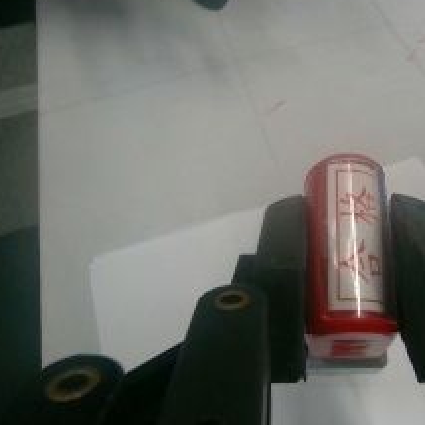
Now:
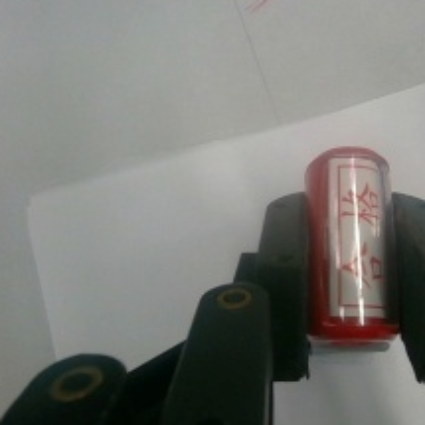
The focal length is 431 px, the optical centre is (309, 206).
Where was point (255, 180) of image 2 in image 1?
hidden
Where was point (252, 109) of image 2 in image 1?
[267, 187]
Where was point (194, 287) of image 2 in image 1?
hidden
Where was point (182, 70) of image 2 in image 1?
[213, 159]
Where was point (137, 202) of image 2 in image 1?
[176, 260]
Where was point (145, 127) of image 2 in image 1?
[183, 203]
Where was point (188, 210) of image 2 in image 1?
[216, 265]
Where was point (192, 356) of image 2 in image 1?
on the gripper
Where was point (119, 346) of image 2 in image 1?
hidden
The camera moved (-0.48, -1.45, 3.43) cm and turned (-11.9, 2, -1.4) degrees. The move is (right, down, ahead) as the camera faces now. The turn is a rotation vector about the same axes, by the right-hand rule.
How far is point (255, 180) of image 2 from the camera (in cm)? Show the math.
Same point in image 1: hidden, so can't triangulate
Estimated depth: about 14.1 cm
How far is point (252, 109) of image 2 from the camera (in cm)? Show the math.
Same point in image 1: (267, 187)
Lens distortion: small
Corrected for the turn = (267, 187) rotated by (11.9, -2, 1.4) degrees = (252, 94)
Disparity in y = 94 - 109 = -15 px
Pixels from centre = 94 - 206 = -112 px
Depth = (focal length * move down - pixels from centre * move ahead) / disparity = (431 * (-1.45) - (-112) * 3.43) / (-15) = (-624.95 - (-384.16)) / (-15) = -240.79 / (-15) = 16.1 cm
